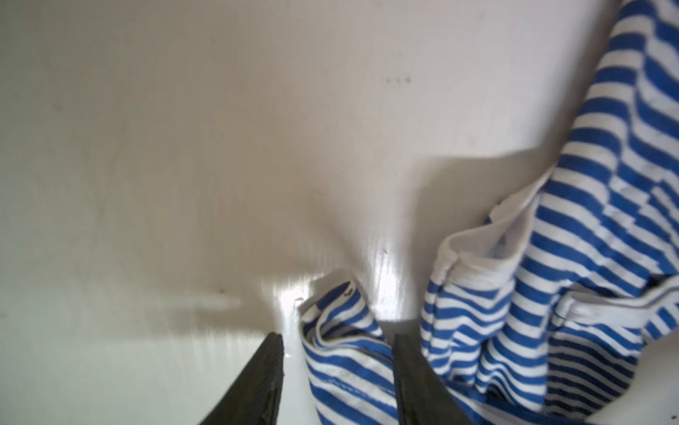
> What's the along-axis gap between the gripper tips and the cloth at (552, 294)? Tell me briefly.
The approach depth from the fingertips to the cloth at (552, 294) is about 0.8 centimeters.
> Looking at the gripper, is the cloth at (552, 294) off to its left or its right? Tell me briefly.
The lateral correction needed for the cloth at (552, 294) is to the right.
